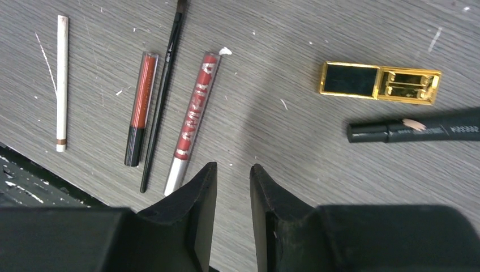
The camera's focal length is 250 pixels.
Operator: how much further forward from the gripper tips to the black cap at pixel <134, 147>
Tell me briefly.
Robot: Still 2.2 inches.
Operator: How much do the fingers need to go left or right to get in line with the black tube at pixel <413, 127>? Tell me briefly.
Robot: 5.0 inches to the right or so.
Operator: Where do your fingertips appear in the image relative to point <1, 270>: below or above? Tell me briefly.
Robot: The fingertips appear above point <1, 270> in the image.
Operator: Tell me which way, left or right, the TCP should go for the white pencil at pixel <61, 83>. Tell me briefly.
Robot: Left, that's it.
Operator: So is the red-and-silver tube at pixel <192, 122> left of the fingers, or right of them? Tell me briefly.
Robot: Left!
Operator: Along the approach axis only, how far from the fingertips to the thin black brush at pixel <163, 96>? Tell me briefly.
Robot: Still 3.3 inches.
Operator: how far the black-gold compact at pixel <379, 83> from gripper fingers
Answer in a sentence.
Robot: That's about 4.6 inches.
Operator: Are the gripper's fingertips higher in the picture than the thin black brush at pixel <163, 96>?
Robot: No.
